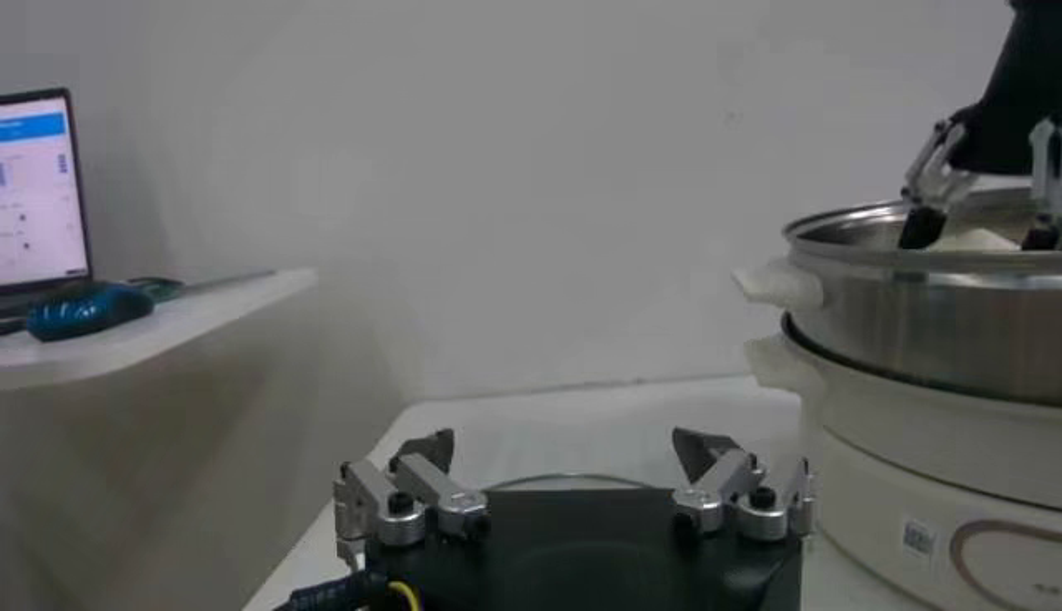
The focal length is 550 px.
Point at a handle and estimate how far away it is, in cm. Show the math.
Location: (775, 283)
Opposite edges: (737, 283), (820, 283)
Size in the image = 820 − 737 = 83 px
Real size ≈ 5.2 cm
Depth = focal length × real size ÷ size in the image = 550 × 5.2 ÷ 83 = 34.5 cm
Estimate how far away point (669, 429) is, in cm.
59.0
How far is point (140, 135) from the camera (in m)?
0.726
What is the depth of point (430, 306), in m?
0.737
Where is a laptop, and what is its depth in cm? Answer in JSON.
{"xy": [45, 259], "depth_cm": 66.5}
